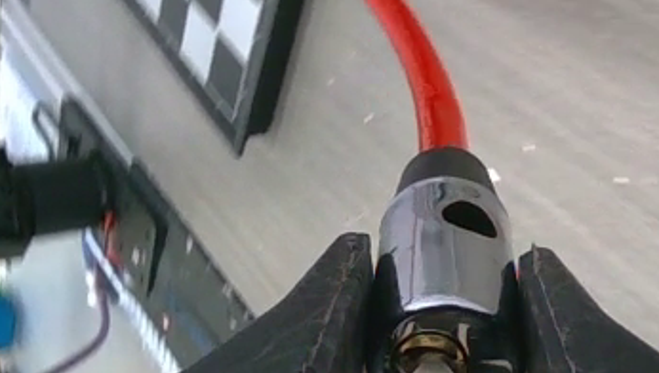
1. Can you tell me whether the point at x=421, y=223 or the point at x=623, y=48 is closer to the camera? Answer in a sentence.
Comparing the point at x=421, y=223 and the point at x=623, y=48, the smaller distance from the camera belongs to the point at x=421, y=223.
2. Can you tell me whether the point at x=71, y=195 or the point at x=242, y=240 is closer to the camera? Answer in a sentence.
Comparing the point at x=71, y=195 and the point at x=242, y=240, the smaller distance from the camera belongs to the point at x=242, y=240.
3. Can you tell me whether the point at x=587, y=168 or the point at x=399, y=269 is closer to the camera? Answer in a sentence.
Comparing the point at x=587, y=168 and the point at x=399, y=269, the smaller distance from the camera belongs to the point at x=399, y=269.
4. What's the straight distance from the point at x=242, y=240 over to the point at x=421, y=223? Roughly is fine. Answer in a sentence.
The point at x=242, y=240 and the point at x=421, y=223 are 16 inches apart.
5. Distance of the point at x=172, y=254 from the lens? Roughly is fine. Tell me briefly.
The scene depth at the point at x=172, y=254 is 24 inches.
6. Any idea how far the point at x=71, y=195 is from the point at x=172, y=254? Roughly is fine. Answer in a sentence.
The distance of the point at x=71, y=195 from the point at x=172, y=254 is about 4 inches.
